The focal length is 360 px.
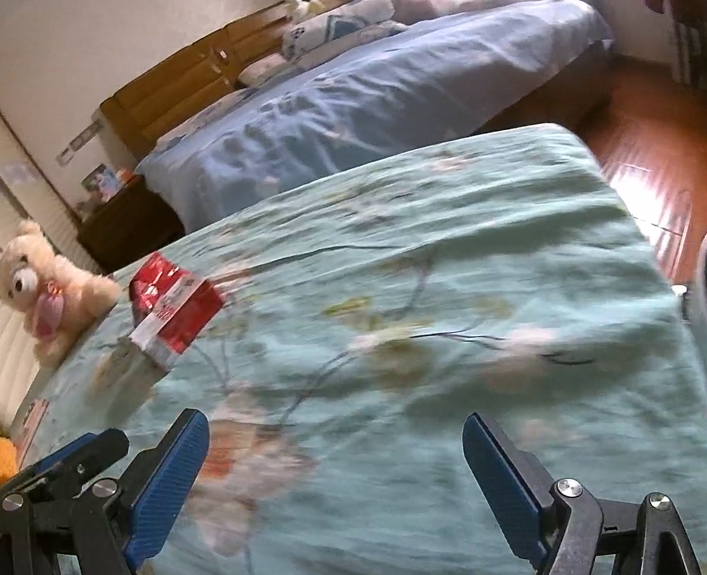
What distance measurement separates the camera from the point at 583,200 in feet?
0.662

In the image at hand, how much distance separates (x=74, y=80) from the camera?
5.220 feet

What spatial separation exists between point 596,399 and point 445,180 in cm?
22.0

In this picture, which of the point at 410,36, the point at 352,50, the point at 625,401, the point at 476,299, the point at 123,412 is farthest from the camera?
the point at 352,50

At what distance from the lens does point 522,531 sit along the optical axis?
65 mm

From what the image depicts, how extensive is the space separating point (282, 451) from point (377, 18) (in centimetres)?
191.3

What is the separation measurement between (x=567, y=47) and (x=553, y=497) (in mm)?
1349

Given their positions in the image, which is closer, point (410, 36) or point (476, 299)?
point (476, 299)

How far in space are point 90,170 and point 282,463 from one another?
8.312 ft

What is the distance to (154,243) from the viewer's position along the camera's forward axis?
1.990 m

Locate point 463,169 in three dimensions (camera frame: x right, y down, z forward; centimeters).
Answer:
(9.6, -10.3, 29.6)

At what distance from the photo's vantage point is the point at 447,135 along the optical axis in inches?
26.65

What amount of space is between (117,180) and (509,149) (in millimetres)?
2320

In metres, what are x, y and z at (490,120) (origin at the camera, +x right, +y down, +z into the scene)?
(0.326, -0.396, 0.752)

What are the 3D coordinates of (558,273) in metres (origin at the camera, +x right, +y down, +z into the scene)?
(0.114, -0.010, 0.180)

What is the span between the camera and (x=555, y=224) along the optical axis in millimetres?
200

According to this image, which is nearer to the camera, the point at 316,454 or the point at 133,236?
the point at 316,454

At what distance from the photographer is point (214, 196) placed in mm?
520

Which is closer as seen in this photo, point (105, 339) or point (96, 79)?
point (105, 339)

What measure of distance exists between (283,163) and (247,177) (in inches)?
2.34

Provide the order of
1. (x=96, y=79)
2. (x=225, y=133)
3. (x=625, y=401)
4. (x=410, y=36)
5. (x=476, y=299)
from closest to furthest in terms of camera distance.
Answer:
(x=625, y=401) → (x=476, y=299) → (x=225, y=133) → (x=410, y=36) → (x=96, y=79)

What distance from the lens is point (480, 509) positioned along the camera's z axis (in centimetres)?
11.6

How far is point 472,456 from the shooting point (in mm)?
102
